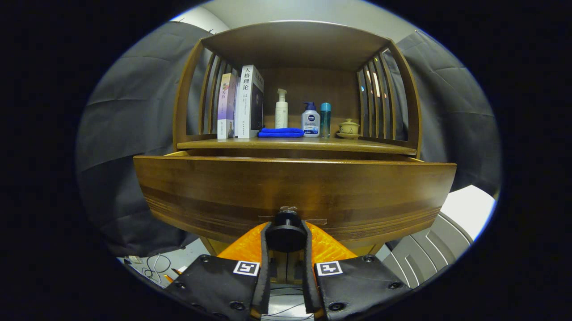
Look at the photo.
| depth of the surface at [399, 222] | 0.14 m. |
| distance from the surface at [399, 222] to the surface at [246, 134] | 0.40 m. |
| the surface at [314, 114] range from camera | 0.44 m. |
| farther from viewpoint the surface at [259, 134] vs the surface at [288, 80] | The surface at [288, 80]. |
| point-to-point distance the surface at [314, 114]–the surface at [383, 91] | 0.25 m. |
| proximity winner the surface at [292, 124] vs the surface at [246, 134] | The surface at [246, 134]. |
